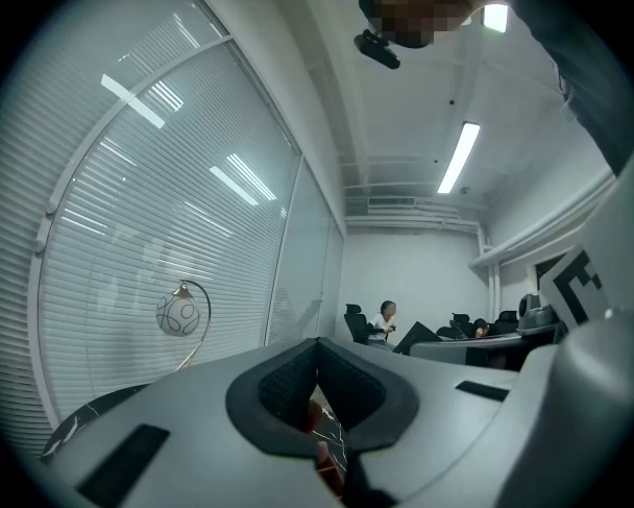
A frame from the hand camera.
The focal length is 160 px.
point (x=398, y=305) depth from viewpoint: 2.8 m.
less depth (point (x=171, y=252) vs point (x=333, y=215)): Point (x=171, y=252).
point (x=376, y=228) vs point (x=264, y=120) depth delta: 2.5 m.
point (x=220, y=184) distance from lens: 0.6 m.
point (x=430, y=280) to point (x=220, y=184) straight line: 3.5 m.
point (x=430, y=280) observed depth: 2.7 m.
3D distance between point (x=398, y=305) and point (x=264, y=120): 3.3 m.
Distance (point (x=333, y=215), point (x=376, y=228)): 1.4 m.
